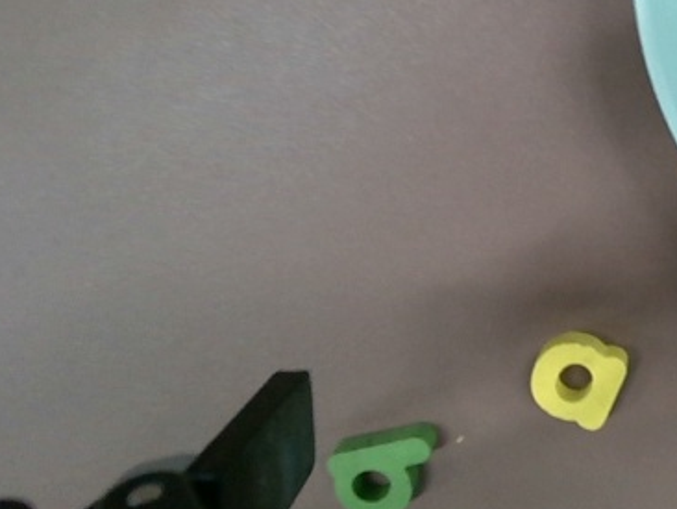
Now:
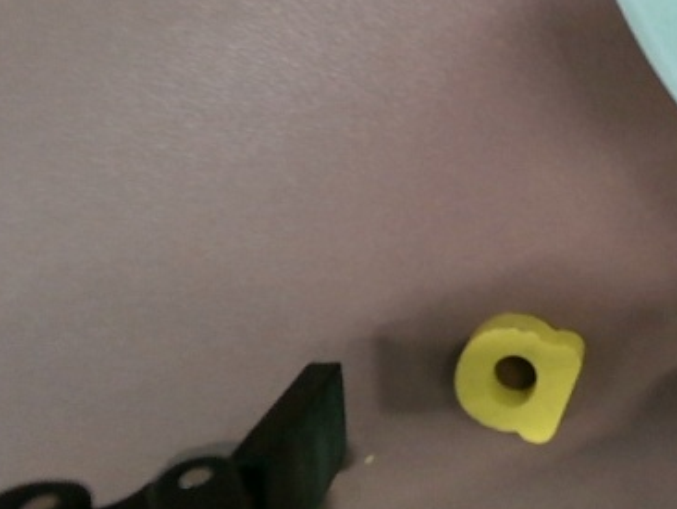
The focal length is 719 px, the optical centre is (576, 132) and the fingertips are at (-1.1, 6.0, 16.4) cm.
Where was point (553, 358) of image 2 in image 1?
[606, 366]
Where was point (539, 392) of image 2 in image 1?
[593, 392]
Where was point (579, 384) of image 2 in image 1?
[624, 386]
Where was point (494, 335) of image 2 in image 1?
[561, 349]
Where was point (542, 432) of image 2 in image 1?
[596, 422]
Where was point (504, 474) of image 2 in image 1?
[567, 456]
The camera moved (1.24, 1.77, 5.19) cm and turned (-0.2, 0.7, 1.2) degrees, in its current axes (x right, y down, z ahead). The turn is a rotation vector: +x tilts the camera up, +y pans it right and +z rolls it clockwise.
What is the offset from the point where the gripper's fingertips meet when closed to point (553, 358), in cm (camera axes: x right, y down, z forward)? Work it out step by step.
Same point in image 1: (606, 366)
Lens distortion: small
Without the rotation = (606, 366) rotated by (0.2, -0.7, -1.2) degrees = (602, 363)
Shift in x = 602 - 553 = 49 px
Pixels from centre = 602 - 576 = 26 px
Depth = (focal length * move right - pixels from centre * move ahead) / shift = (719 * 1.24 - 26 * 5.19) / 49 = (891.56 - 134.94) / 49 = 756.62 / 49 = 15.4 cm
Right of the camera = (x - centre x) * depth / focal length = (553 - 576) * 15.4 / 719 = -0.5 cm
Down from the camera = (y - centre y) * depth / focal length = (358 - 132) * 15.4 / 719 = 4.8 cm
From the fingertips = (right, down, depth) - fingertips = (-0.5, 4.8, 15.4) - (-1.1, 6.0, 16.4) = (0.6, -1.2, -1.0) cm
Between the fingers? maybe
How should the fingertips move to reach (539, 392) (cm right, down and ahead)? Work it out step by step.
Same point in image 1: (593, 392)
Lens distortion: small
Without the rotation = (593, 392) rotated by (0.2, -0.7, -1.2) degrees = (590, 389)
Shift in x = 590 - 539 = 51 px
Pixels from centre = 590 - 576 = 14 px
Depth = (focal length * move right - pixels from centre * move ahead) / shift = (719 * 1.24 - 14 * 5.19) / 51 = (891.56 - 72.66) / 51 = 818.9 / 51 = 16.1 cm
Right of the camera = (x - centre x) * depth / focal length = (539 - 576) * 16.1 / 719 = -0.8 cm
Down from the camera = (y - centre y) * depth / focal length = (392 - 132) * 16.1 / 719 = 5.8 cm
From the fingertips = (right, down, depth) - fingertips = (-0.8, 5.8, 16.1) - (-1.1, 6.0, 16.4) = (0.3, -0.2, -0.3) cm
Between the fingers? yes
